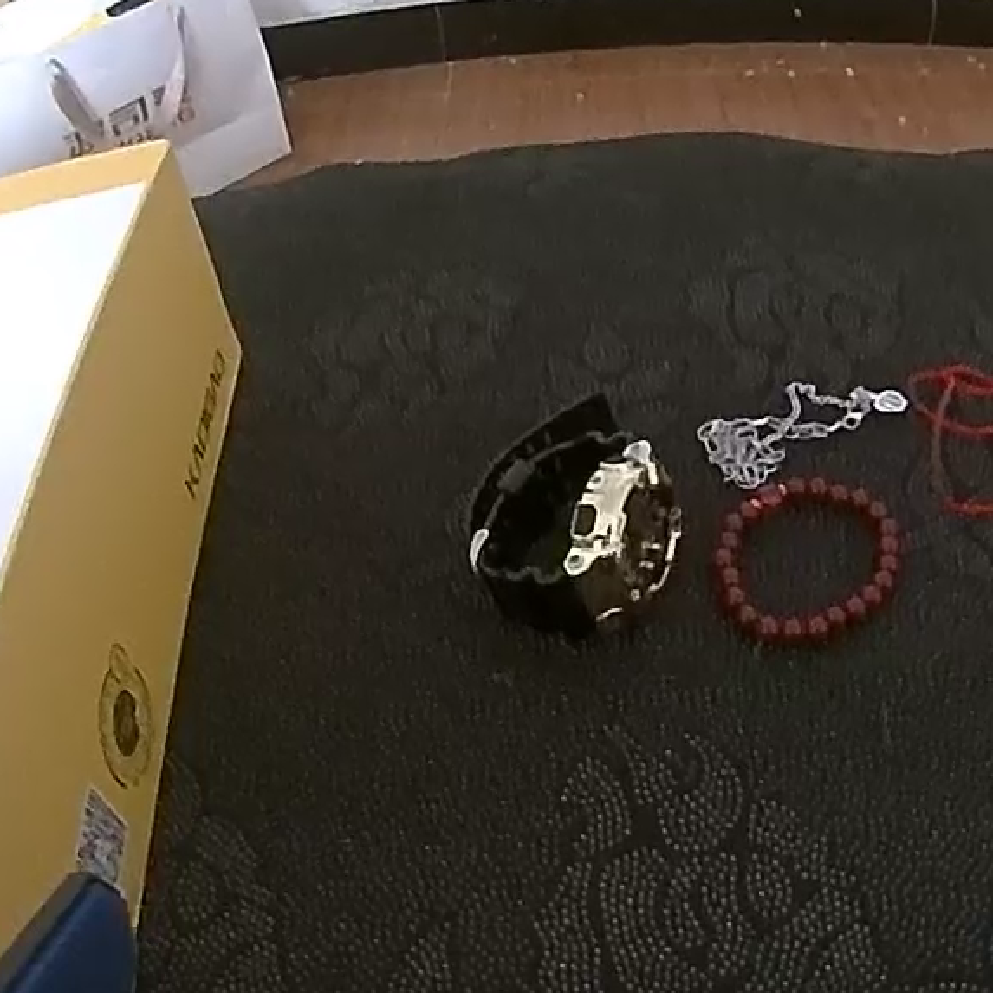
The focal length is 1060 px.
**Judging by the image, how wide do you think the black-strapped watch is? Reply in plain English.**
6.5 cm wide.

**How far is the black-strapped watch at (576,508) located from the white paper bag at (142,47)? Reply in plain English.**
113.9 cm or so.

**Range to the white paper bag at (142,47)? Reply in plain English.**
I'd estimate 111.7 cm.

